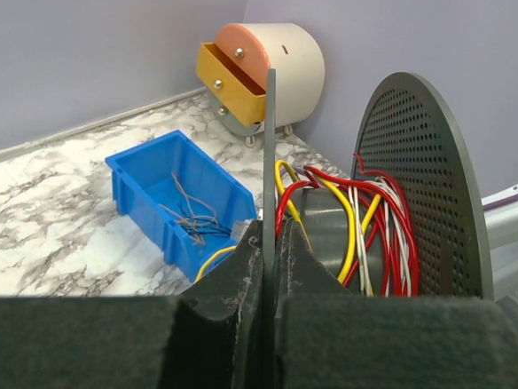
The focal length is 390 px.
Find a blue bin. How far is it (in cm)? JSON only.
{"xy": [145, 164], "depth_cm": 70.0}
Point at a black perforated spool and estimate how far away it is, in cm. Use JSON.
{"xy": [409, 144], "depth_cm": 16.7}
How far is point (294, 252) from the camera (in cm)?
10.6
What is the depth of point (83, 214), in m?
0.674
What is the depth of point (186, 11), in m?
0.855
